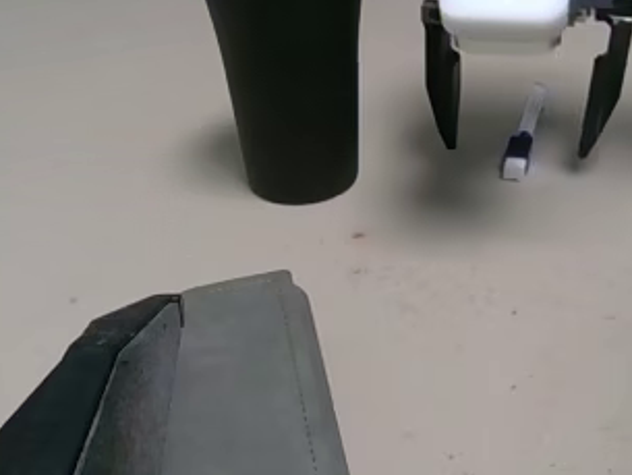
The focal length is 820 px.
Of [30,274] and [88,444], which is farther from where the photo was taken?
[30,274]

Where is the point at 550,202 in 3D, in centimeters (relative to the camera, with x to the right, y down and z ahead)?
(11.5, -1.8, 39.8)

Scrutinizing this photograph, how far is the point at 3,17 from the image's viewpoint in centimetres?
73.5

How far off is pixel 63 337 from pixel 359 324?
0.125 metres

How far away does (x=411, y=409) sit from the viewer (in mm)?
291

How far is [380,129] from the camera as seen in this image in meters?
0.480

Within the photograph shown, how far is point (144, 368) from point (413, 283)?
0.257 metres

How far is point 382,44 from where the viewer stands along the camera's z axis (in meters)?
0.597

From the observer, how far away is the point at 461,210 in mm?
398

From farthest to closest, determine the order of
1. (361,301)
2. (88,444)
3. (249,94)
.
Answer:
(249,94), (361,301), (88,444)

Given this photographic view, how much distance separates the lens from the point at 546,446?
0.271 m

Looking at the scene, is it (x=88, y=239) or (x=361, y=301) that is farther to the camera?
(x=88, y=239)

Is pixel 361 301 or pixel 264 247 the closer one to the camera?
pixel 361 301

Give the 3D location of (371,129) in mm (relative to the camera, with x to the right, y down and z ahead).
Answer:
(33, -64, 481)

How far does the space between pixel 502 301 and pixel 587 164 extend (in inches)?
4.95

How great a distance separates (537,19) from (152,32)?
1.416 ft

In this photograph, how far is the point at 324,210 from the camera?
409mm

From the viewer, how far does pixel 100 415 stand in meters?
0.088

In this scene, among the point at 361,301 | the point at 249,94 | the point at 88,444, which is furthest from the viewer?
the point at 249,94

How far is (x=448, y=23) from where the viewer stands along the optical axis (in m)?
0.313

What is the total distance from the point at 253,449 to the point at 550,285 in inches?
6.29

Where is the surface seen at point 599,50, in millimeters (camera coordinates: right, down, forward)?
(195, -129, 552)

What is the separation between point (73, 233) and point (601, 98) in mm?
270
